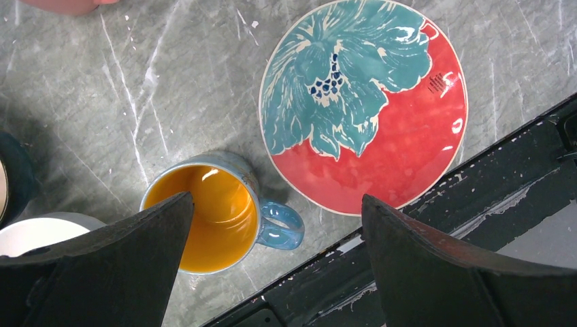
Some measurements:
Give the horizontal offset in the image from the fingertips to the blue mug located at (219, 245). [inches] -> left: 2.0 in
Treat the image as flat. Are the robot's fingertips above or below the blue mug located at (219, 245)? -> above
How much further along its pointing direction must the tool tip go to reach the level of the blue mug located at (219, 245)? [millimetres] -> 22 mm
